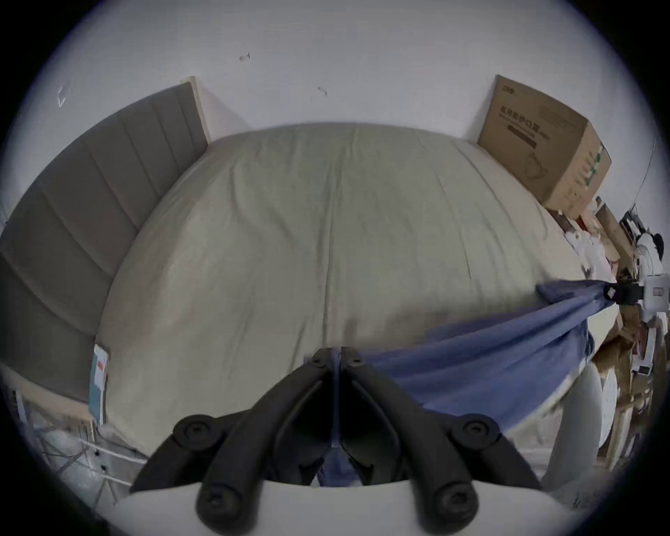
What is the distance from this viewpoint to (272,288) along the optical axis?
27.6 centimetres

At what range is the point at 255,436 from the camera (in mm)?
42

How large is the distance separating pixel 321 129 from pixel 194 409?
906mm

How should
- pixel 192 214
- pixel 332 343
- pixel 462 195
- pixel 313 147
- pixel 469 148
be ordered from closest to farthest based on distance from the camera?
pixel 332 343
pixel 192 214
pixel 462 195
pixel 313 147
pixel 469 148

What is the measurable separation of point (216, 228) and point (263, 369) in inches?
11.25

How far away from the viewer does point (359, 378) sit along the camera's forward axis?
7.6cm

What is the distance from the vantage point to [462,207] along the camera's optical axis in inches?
15.95

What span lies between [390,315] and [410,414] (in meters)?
0.212

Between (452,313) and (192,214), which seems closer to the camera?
(452,313)

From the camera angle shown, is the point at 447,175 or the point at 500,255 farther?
the point at 447,175

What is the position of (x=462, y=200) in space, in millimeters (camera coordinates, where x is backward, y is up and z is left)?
(-422, 175, -326)

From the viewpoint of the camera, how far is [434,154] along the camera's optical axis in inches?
22.92

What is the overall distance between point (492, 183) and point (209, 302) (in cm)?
86.4

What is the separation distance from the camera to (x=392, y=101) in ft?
2.332

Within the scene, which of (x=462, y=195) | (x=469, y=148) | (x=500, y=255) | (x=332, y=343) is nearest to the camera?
(x=332, y=343)

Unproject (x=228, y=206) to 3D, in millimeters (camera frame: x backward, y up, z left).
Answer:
(-385, 138, 235)

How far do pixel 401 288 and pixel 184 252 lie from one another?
39.5cm

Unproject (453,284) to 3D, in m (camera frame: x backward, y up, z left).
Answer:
(-0.285, -0.026, -0.191)

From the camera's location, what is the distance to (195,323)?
23.9cm

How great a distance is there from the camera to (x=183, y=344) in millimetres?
218

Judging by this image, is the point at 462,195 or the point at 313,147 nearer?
the point at 462,195

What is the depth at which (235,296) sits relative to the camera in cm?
26.7

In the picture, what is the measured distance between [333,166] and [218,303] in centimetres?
42.1
